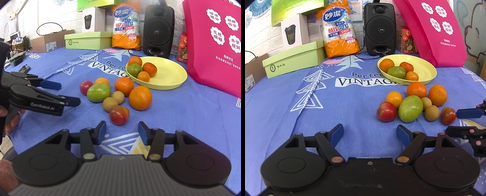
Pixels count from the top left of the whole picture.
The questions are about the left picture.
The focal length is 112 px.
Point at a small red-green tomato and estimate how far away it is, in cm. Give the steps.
Location: (119, 115)
Opposite edges: (109, 115), (129, 115)
Size in the image = 129 - 109 = 20 px
Real size: about 3.0 cm
Distance = focal length * real size / size in the image = 112 * 3.0 / 20 = 16.8 cm
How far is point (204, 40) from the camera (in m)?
0.248
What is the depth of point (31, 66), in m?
0.399
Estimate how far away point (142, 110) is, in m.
0.199
